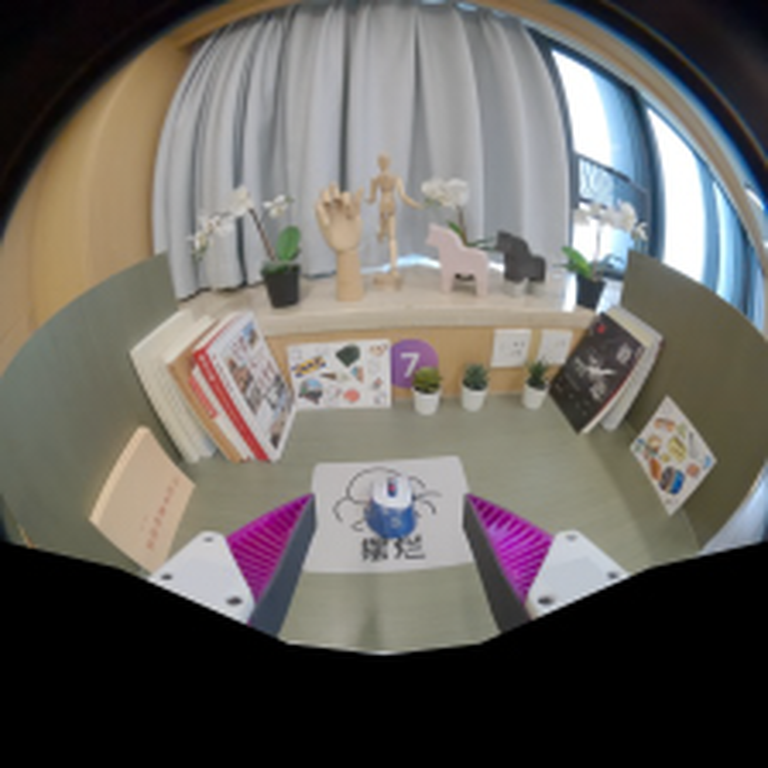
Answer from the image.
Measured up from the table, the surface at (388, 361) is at 0.10 meters.
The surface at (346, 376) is 0.07 meters above the table.
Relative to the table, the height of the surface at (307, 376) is 0.08 meters.
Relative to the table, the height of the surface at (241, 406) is 0.13 meters.
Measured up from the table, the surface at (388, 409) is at 0.00 meters.
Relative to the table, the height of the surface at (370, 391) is 0.04 meters.
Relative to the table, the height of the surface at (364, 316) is 0.20 meters.
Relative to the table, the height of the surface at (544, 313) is 0.20 meters.
